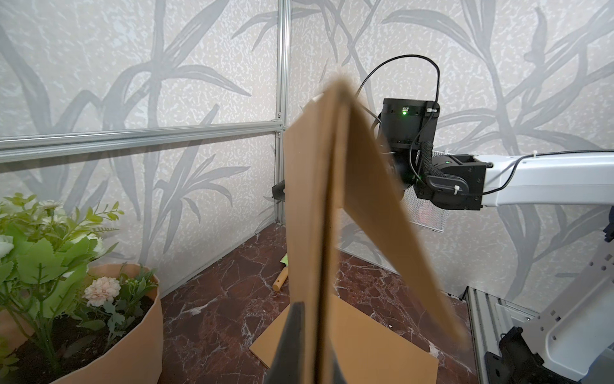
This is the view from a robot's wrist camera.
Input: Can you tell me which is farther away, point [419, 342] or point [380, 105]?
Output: Point [380, 105].
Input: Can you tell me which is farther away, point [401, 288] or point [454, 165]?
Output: Point [401, 288].
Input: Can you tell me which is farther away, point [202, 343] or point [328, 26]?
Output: Point [328, 26].
